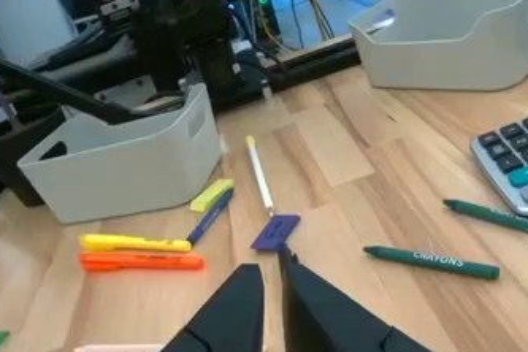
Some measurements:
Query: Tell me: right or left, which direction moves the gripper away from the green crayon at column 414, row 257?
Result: left
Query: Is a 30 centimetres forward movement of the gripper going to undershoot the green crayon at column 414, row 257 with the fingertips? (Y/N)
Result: N
